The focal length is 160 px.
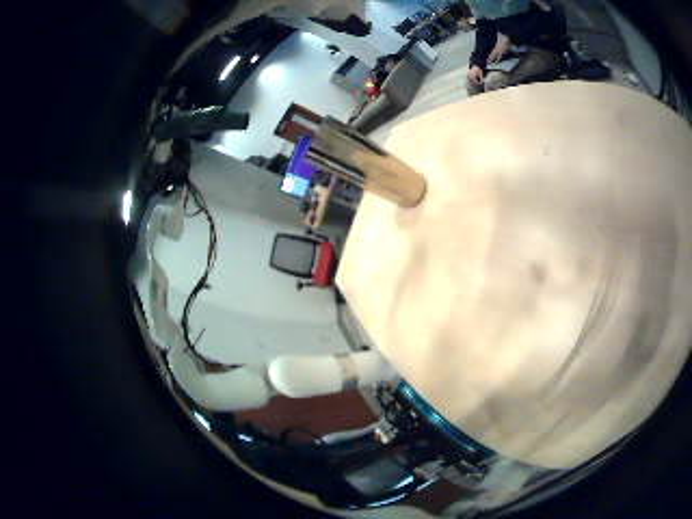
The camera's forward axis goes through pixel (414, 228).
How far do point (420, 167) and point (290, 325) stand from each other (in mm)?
2177

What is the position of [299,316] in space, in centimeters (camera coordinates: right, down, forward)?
(-141.8, 108.5, 156.8)

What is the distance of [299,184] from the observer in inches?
64.80

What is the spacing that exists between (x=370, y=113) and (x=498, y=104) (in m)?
3.136

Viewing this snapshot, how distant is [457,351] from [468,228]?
0.228m

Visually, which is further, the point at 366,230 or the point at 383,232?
the point at 366,230

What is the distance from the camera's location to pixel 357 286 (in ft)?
1.679

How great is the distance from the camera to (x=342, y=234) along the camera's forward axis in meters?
2.313

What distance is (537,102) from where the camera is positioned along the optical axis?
0.240 metres

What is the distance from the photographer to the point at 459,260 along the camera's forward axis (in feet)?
0.965

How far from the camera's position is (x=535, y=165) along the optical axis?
0.767 ft

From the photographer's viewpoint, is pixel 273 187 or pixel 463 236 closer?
pixel 463 236

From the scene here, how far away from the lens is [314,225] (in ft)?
3.942

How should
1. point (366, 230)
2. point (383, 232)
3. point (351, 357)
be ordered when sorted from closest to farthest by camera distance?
point (351, 357), point (383, 232), point (366, 230)

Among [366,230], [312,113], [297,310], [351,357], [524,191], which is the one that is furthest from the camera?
[312,113]

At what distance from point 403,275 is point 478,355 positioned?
23.7 cm

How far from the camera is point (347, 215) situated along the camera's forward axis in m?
2.287

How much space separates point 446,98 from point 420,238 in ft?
6.725

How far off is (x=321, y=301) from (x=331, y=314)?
0.235 meters

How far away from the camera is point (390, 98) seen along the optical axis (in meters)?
2.088

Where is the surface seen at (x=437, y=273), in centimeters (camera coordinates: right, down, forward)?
(4.7, 9.1, 31.9)

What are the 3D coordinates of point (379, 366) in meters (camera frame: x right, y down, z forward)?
(-0.093, 0.365, 0.341)

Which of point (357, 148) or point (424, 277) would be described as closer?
point (357, 148)
